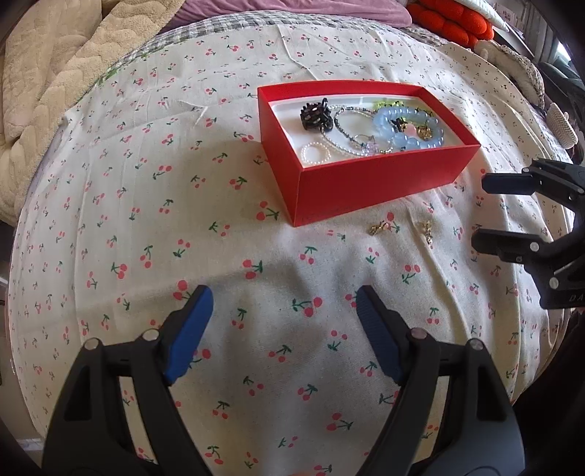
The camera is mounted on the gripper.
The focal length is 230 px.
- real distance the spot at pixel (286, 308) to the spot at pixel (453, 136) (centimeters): 21.0
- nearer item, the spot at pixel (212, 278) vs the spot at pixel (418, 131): spot at pixel (212, 278)
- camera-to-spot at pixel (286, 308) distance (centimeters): 12.7
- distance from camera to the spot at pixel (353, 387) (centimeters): 10.5
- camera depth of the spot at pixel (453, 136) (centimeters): 15.3
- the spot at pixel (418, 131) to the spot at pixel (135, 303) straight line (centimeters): 25.8
